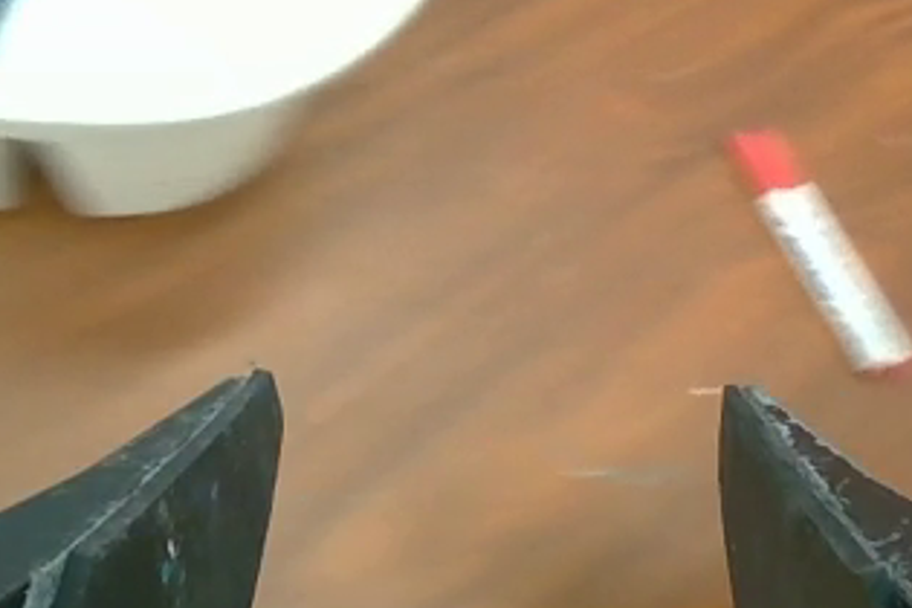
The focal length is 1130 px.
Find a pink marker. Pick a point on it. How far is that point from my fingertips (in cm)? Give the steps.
Where the fingertips would meet: pixel (494, 407), depth ≈ 14.8 cm
Pink marker: pixel (838, 282), depth ≈ 48.5 cm
Forward = object depth − fingertip depth = 48.5 − 14.8 = 33.7 cm
Right of the fingertips ≈ 12.9 cm
Down from the fingertips ≈ 0.2 cm
Total distance = √(forward² + right² + down²) = √(33.7² + 12.9² + 0.2²) = 36.1 cm
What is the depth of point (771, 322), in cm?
47.5
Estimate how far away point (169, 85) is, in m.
0.26
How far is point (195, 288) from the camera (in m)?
0.40
